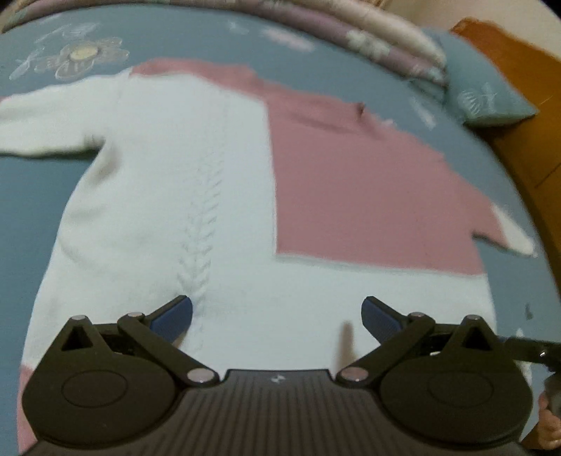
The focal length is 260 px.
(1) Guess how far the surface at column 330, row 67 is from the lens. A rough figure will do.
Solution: 48 centimeters
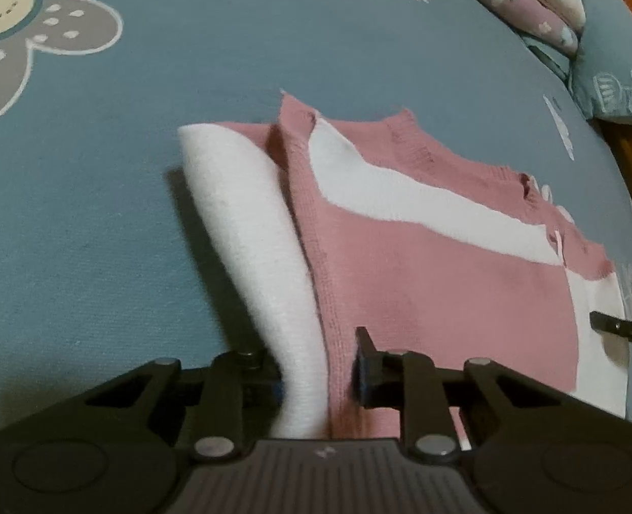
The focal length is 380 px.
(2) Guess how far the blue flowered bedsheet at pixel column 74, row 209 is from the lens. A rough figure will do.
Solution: 13 centimeters
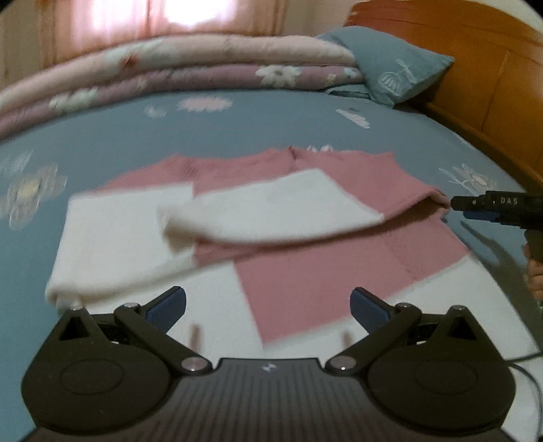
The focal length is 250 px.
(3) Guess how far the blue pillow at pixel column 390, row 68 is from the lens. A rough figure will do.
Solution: 74 centimeters
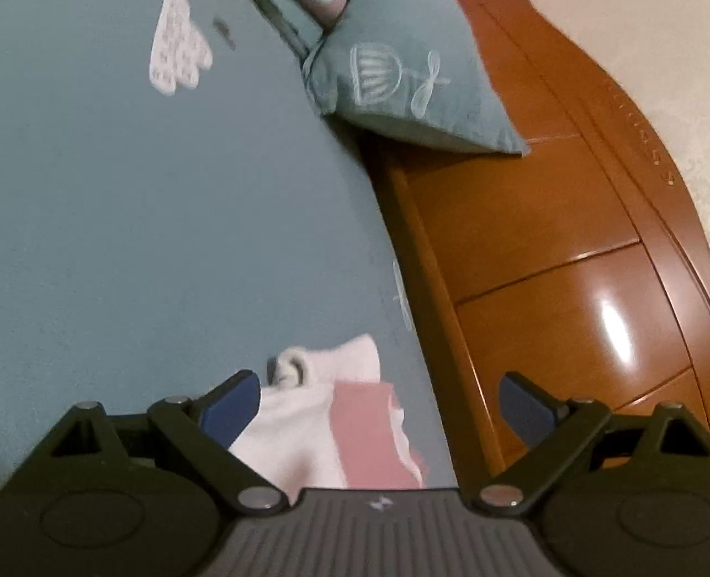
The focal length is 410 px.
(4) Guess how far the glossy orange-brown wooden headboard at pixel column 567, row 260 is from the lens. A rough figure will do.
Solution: 62 centimeters
